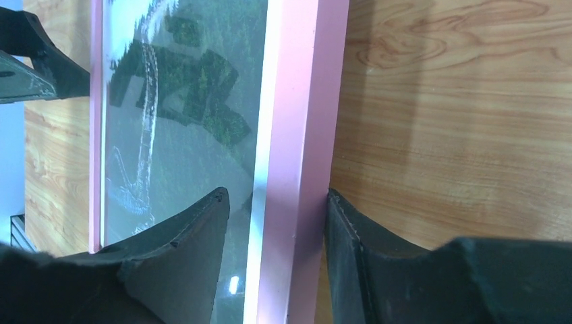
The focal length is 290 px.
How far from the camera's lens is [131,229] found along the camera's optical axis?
29.0cm

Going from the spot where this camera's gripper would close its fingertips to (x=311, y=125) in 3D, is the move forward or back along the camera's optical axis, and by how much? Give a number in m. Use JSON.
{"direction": "back", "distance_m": 0.026}

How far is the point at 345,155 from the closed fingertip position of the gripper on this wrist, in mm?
55

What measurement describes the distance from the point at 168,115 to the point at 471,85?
0.206 metres

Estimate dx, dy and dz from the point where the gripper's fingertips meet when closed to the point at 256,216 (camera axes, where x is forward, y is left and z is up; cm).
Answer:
(-1.1, 0.7, -0.9)

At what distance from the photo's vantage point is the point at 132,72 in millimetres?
276

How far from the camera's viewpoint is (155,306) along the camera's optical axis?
66mm

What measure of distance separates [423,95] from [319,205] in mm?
80

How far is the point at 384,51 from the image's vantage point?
159 millimetres

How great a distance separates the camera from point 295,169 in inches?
4.91

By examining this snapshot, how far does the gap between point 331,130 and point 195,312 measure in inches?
3.43

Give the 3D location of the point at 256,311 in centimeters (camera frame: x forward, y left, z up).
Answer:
(14.1, 1.3, -7.4)

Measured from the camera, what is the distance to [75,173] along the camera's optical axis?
0.429 meters

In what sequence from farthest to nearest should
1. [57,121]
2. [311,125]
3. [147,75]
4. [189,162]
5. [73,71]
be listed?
[57,121] → [73,71] → [147,75] → [189,162] → [311,125]

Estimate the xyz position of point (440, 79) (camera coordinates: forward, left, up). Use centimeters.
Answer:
(14.4, -7.9, 4.0)

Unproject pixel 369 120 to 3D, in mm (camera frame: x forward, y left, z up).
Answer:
(166, -50, 23)

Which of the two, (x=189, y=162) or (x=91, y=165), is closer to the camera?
(x=189, y=162)

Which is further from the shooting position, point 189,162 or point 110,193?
point 110,193

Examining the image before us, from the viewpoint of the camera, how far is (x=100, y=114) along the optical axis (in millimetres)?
337

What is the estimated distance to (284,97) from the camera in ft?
0.415

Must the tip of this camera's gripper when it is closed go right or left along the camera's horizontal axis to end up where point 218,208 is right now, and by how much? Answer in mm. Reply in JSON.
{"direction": "left", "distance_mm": 21}

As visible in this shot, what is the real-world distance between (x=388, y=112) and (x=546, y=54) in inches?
2.67

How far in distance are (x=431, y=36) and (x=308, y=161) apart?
0.303 feet

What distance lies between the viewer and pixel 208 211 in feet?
0.355

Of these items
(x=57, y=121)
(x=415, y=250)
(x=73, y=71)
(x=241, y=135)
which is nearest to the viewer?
(x=415, y=250)

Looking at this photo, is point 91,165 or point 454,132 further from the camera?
point 91,165

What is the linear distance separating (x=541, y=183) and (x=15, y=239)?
0.921m
